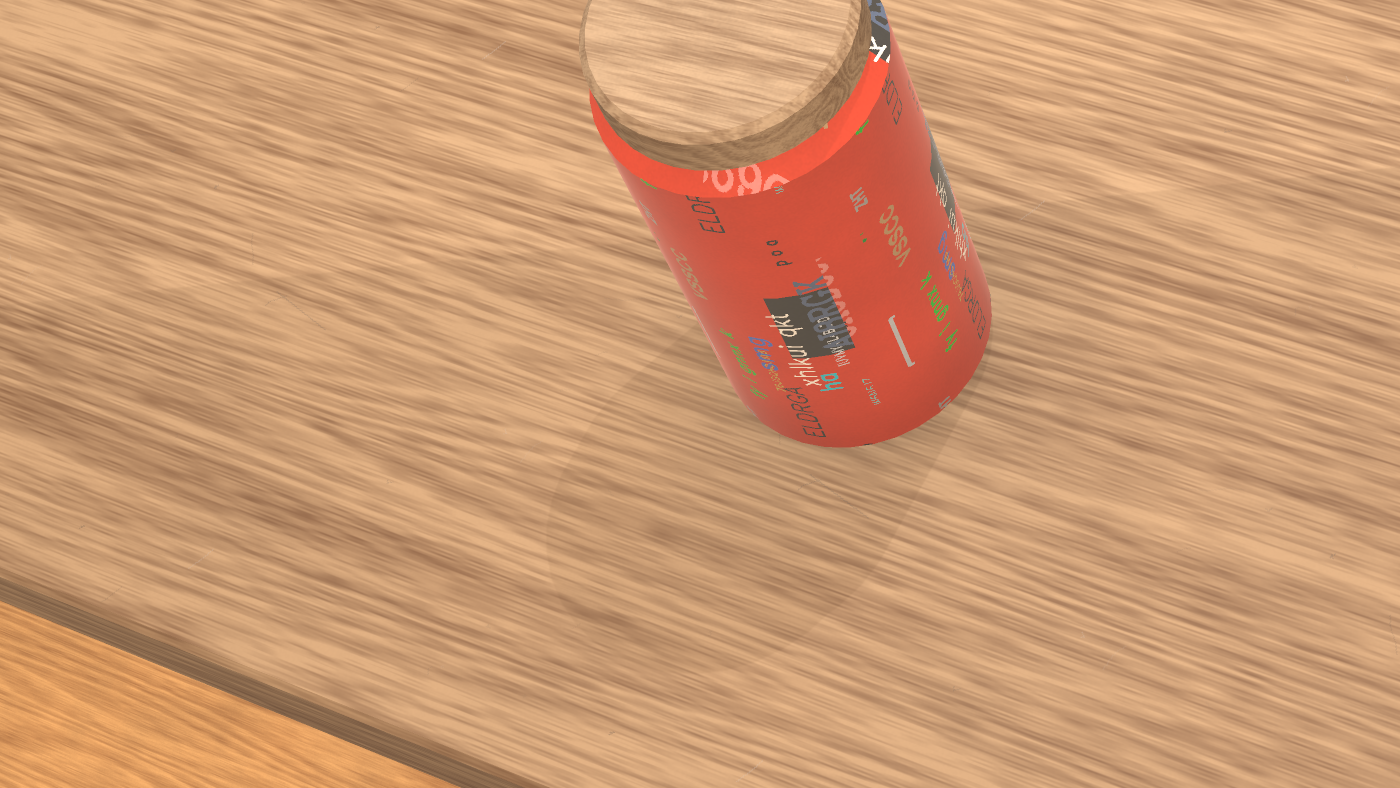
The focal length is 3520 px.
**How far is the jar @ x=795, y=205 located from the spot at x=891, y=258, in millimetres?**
44 millimeters

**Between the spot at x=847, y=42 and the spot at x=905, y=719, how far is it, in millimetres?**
179 millimeters

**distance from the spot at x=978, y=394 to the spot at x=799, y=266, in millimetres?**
99 millimeters

